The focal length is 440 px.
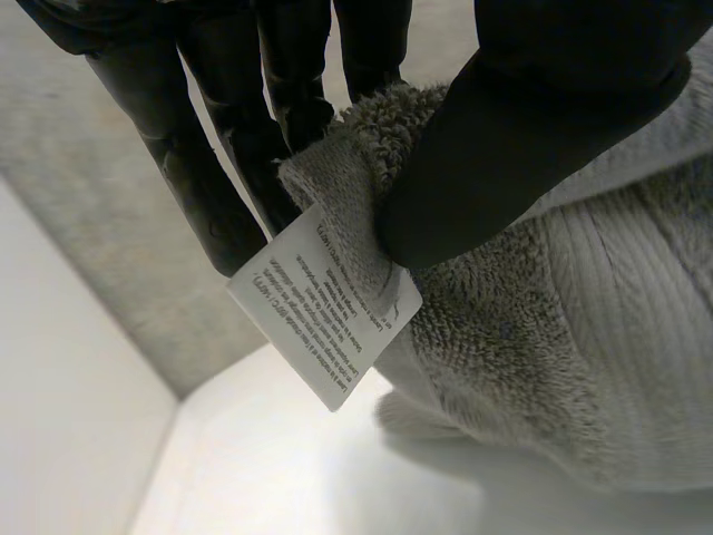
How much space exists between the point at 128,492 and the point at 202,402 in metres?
0.18

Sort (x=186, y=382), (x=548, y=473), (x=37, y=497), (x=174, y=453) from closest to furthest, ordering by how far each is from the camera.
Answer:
(x=548, y=473) < (x=37, y=497) < (x=174, y=453) < (x=186, y=382)

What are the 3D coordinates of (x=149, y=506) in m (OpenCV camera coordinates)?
(-0.224, 0.254, 0.467)

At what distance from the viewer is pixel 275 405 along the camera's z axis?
51.7 cm

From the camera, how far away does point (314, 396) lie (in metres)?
0.49

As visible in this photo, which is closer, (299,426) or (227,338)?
(299,426)

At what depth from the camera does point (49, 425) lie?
0.44 metres

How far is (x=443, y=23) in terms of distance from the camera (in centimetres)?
67.8

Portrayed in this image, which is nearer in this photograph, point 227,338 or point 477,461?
point 477,461

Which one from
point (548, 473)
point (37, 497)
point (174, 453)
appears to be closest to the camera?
point (548, 473)

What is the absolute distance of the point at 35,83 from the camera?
594 mm

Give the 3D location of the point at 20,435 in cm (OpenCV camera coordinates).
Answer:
(-31.2, 15.2, 40.1)

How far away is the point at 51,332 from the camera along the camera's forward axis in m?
0.52

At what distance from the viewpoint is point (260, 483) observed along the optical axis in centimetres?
40.0

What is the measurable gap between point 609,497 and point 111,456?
1.626 ft

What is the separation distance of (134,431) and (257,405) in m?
0.17

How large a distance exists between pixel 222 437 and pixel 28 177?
1.514 ft

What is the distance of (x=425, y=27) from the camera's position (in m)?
0.67

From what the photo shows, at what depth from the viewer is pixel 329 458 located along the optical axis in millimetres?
377

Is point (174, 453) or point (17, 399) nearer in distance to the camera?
point (17, 399)

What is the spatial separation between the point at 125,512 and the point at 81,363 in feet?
0.61

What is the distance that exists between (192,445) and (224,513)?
17.6 cm

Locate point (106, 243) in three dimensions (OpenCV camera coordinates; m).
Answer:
(-0.377, -0.042, 0.653)
